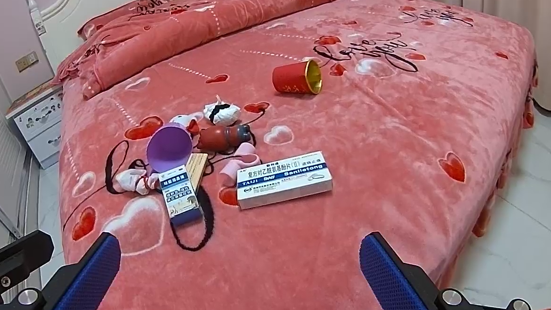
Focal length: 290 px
Does the red cup need to move down or up in the image so that it reaches the long flat box at (284, 180)? Answer: down
compared to the long flat box at (284, 180), is the red cup closer to or farther from the camera? Answer: farther
